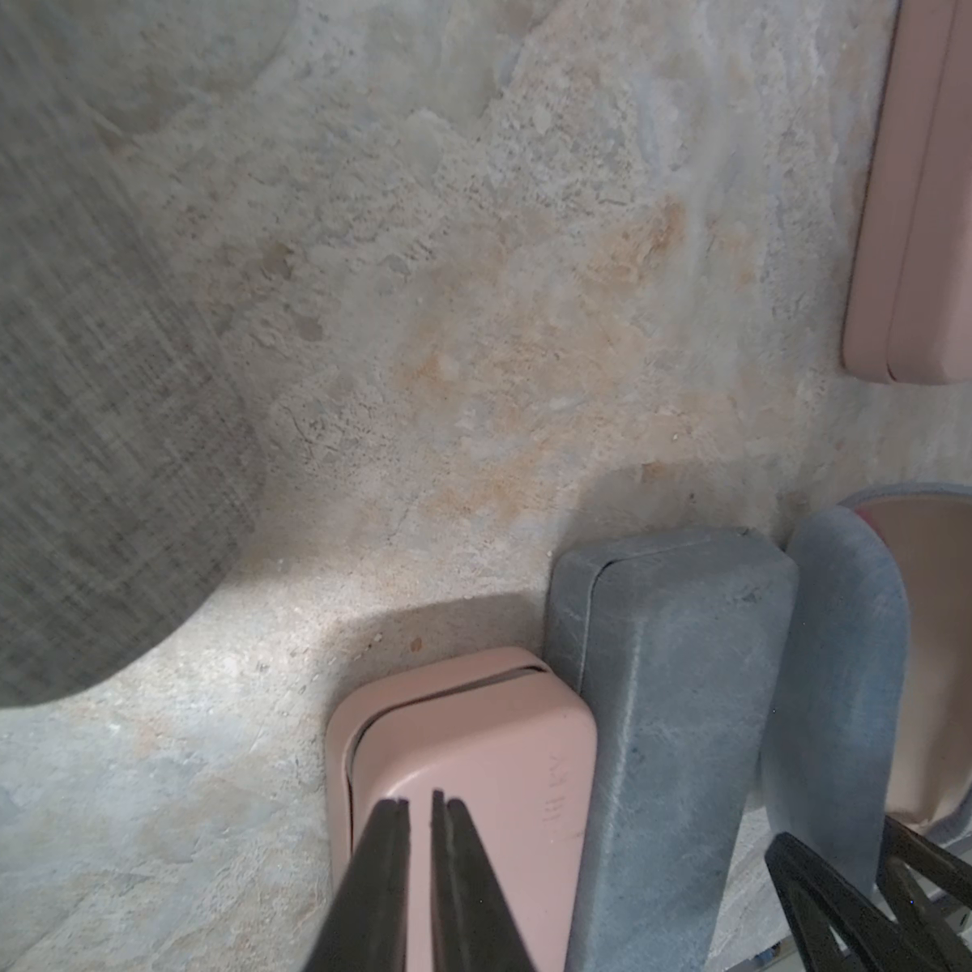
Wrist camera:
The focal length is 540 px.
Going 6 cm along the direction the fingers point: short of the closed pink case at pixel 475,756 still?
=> No
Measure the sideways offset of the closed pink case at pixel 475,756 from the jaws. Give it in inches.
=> About 0.5 in right.
